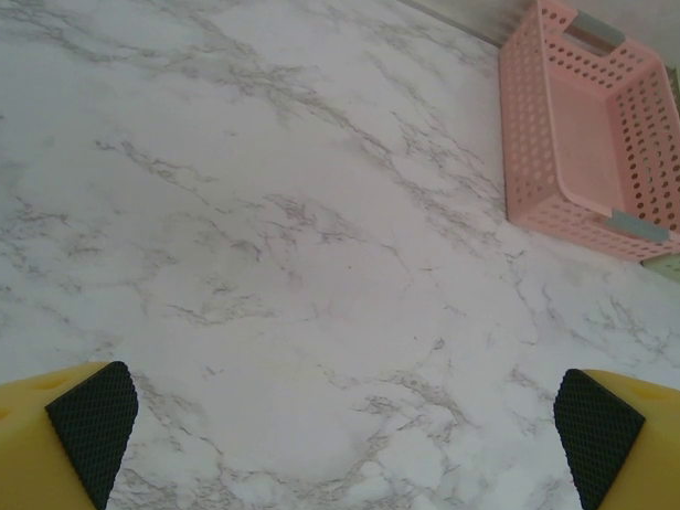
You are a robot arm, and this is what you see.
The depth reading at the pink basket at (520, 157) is forty-seven centimetres.
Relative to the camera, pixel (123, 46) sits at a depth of thirty-eight centimetres.
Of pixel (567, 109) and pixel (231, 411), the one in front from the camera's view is pixel (231, 411).
